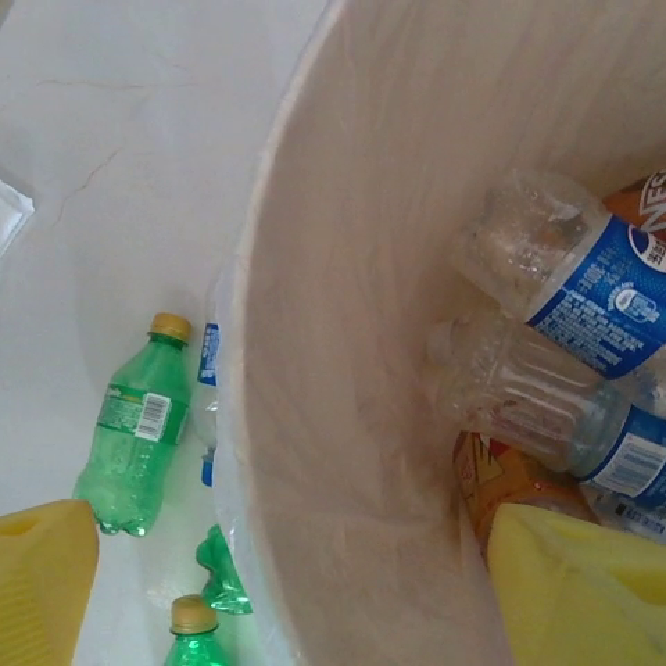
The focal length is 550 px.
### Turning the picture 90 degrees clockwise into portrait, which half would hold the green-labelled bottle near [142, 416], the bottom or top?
Top.

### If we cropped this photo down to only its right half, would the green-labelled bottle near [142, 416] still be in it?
No.

